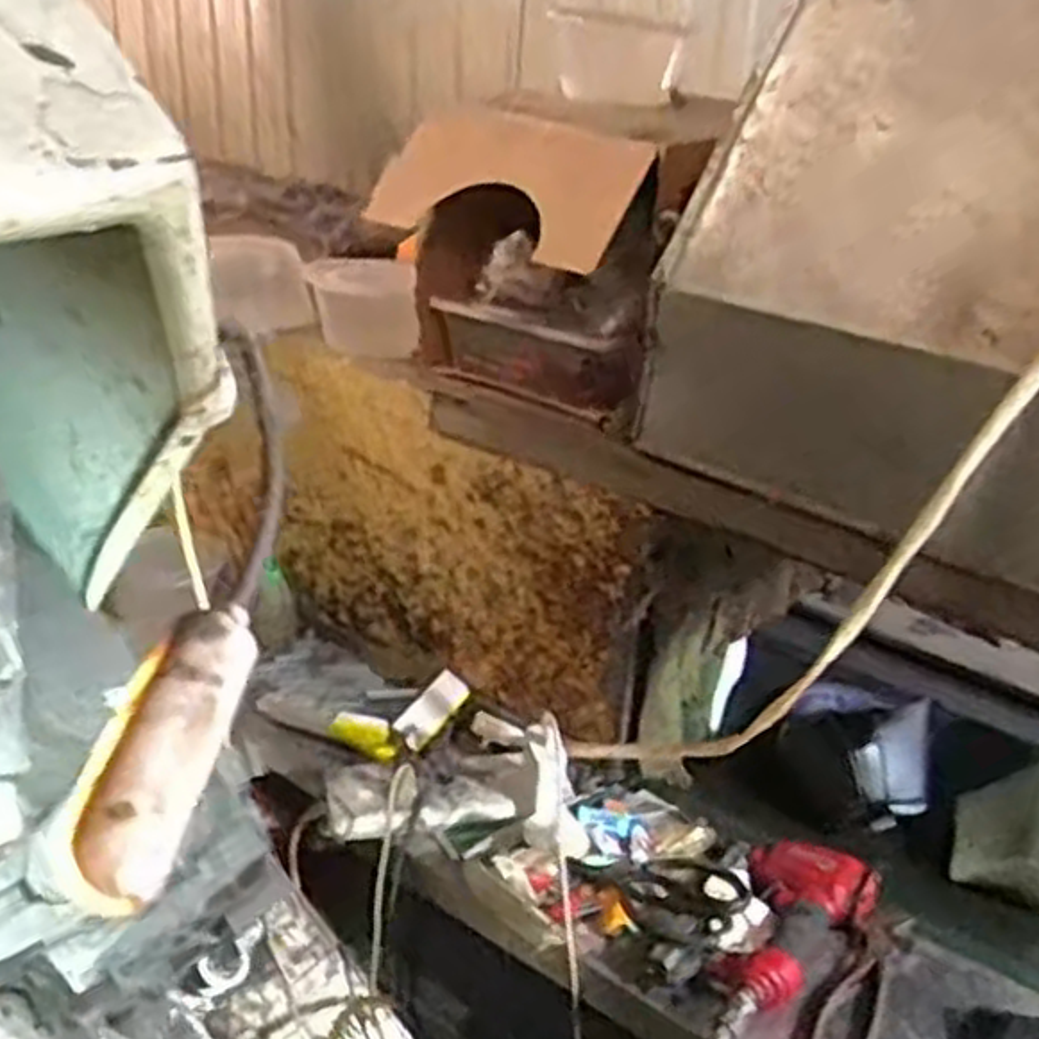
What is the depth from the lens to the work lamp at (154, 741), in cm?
26.0
